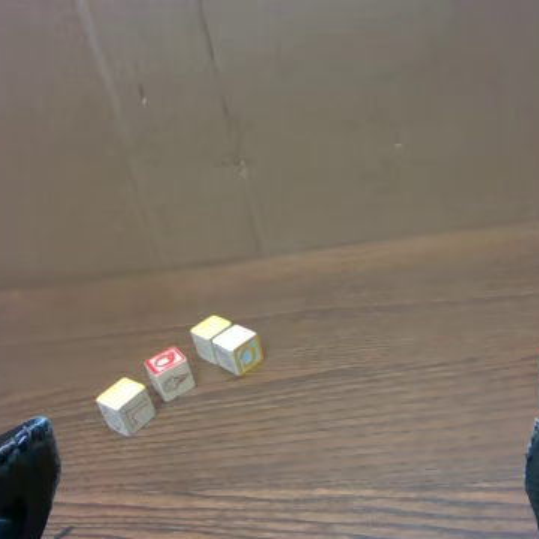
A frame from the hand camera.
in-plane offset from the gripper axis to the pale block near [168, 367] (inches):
4.1 to the left, then 7.0 down
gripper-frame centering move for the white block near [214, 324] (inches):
2.9 to the left, then 6.6 down
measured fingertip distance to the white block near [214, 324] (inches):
14.6
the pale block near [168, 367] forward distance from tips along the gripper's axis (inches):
10.5
